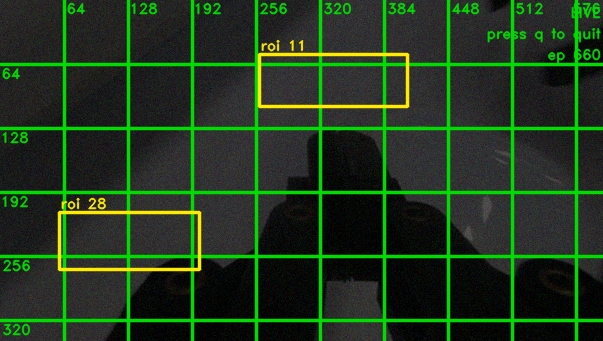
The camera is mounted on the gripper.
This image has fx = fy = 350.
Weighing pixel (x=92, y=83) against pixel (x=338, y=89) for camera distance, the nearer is pixel (x=92, y=83).
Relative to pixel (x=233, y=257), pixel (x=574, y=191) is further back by 76mm.
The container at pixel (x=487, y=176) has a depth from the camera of 235mm.
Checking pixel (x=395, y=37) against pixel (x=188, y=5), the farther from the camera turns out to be pixel (x=395, y=37).
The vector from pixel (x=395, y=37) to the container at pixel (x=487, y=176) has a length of 120mm.
